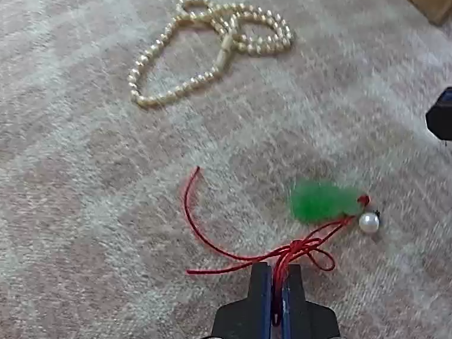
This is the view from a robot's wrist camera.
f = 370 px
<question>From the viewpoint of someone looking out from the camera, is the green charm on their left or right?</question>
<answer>Right</answer>
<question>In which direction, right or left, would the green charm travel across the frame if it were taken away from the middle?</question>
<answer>Right</answer>
